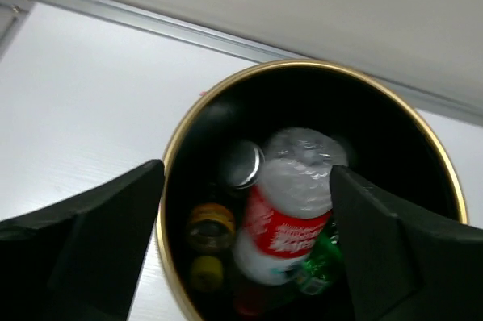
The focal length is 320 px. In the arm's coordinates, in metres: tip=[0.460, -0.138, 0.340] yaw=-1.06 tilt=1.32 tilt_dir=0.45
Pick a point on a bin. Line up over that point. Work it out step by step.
Bin: at (388, 132)
Going straight down, the gripper lands at: (202, 241)
Offset right in the picture ≈ 0.141 m
Offset up in the picture ≈ 0.071 m
Picture right, in the arm's axes = (cos(yaw), sin(yaw)) = (cos(-1.06), sin(-1.06)) = (0.489, -0.872)
Picture up, in the arm's axes = (-sin(yaw), cos(yaw)) = (0.872, 0.489)
Move = offset right × picture right + offset up × picture up = 0.141 × (0.489, -0.872) + 0.071 × (0.872, 0.489) = (0.131, -0.088) m
Goal = tip + move = (0.460, -0.138) + (0.131, -0.088) = (0.591, -0.226) m
Distance to move = √(0.131² + (-0.088)²) = 0.158 m
Already lined up (within 0.02 m)? 0.158 ≥ 0.02, so no
